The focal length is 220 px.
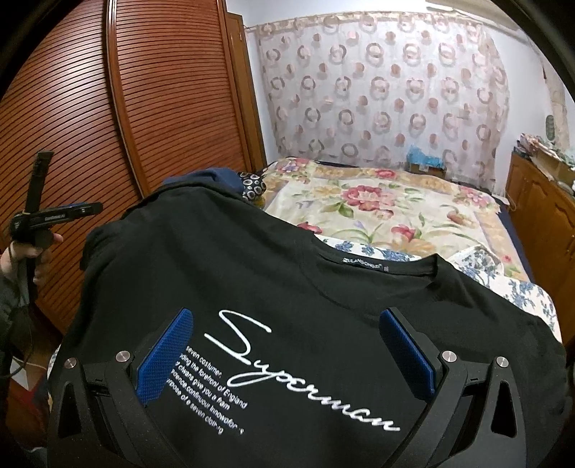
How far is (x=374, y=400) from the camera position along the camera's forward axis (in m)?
0.161

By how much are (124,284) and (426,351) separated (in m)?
0.332

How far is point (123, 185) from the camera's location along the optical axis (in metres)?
0.774

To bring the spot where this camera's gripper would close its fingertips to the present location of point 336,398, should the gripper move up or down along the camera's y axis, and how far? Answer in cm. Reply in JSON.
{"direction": "down", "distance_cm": 10.0}

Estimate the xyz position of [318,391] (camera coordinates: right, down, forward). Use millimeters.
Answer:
(27, 133, 178)

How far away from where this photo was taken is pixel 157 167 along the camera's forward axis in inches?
33.66

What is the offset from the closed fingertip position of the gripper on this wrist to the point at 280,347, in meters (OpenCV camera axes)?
(-0.010, 0.068, 0.093)

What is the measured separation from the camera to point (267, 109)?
2.000 meters

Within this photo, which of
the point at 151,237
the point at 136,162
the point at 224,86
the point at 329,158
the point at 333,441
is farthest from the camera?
the point at 329,158

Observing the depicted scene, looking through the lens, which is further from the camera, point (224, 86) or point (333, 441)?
point (224, 86)

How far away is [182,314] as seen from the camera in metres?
0.099

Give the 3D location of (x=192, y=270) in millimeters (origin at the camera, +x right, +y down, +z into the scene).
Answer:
(-133, 33, 297)

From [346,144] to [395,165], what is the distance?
0.457 metres

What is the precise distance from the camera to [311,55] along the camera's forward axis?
146.1 centimetres

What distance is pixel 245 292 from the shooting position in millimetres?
284

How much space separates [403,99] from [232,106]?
4.174 feet

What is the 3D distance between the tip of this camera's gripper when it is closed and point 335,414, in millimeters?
120

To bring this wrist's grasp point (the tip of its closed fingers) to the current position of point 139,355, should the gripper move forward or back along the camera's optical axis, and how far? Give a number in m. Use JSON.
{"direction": "back", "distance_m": 0.063}

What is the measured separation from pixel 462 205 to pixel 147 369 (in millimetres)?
1195

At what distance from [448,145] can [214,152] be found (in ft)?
5.500

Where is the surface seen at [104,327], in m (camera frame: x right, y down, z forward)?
(-0.251, 0.110, 0.221)

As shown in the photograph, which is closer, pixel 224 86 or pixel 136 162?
pixel 136 162

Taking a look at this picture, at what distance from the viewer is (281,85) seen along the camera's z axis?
177.2 cm

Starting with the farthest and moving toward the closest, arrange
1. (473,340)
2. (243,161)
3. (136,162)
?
(243,161) > (136,162) > (473,340)

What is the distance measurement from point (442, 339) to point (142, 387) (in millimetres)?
255

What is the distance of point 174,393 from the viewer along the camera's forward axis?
0.597ft

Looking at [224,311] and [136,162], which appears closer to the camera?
[224,311]
